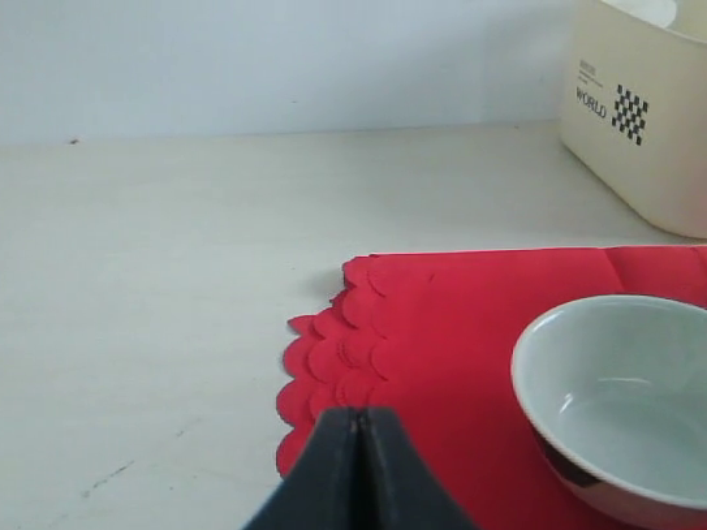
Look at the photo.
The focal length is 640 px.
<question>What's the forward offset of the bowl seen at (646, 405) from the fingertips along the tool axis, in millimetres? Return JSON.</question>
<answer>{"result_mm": 192}</answer>
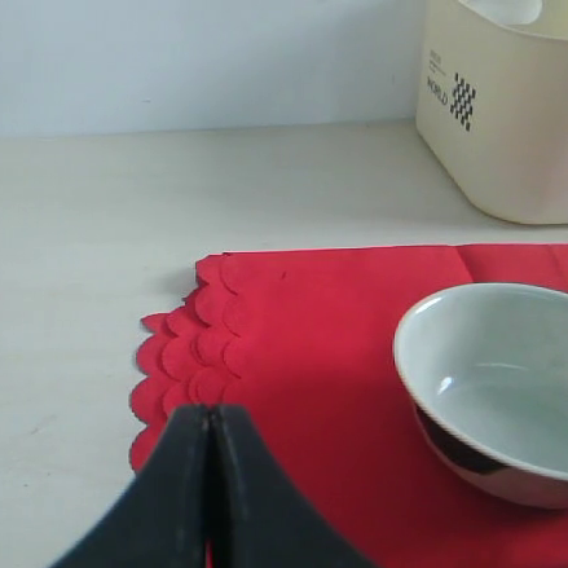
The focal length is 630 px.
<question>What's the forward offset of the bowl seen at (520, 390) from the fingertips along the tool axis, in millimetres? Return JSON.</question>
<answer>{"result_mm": 185}</answer>
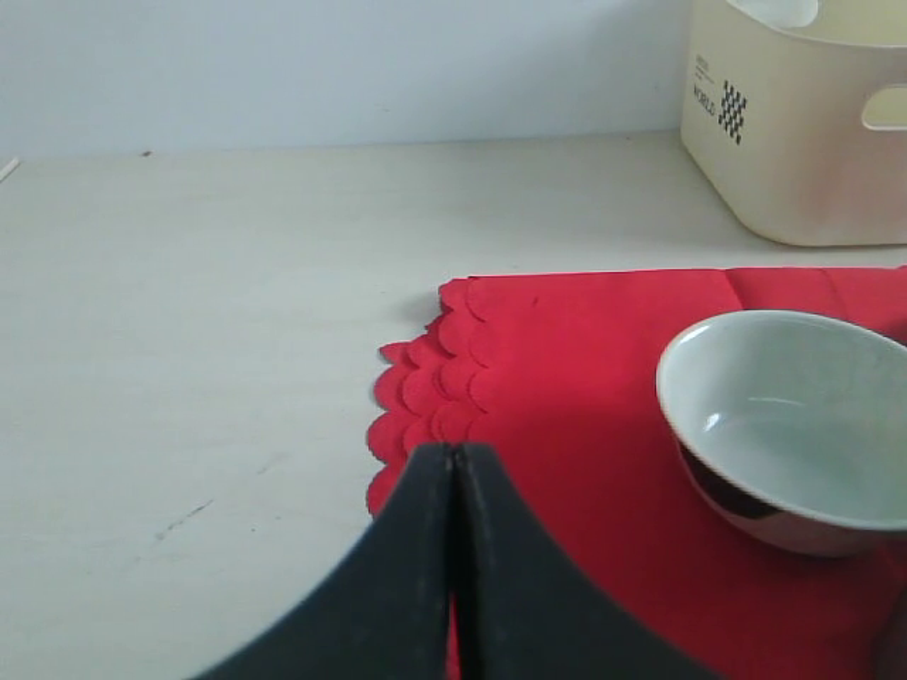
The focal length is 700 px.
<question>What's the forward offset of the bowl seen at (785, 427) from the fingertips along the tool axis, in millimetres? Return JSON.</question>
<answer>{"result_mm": 187}</answer>
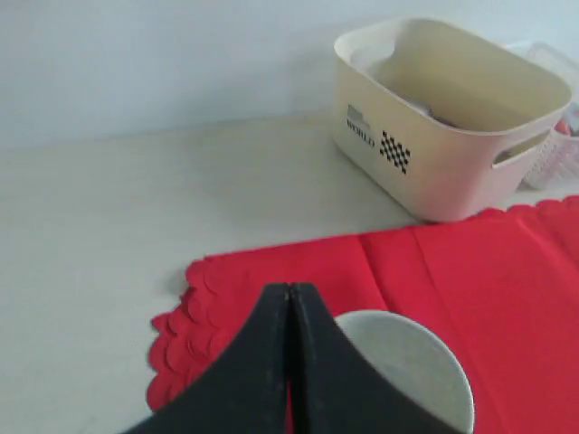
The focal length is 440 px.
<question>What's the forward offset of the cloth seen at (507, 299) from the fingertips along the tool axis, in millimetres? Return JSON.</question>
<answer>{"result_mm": 276}</answer>
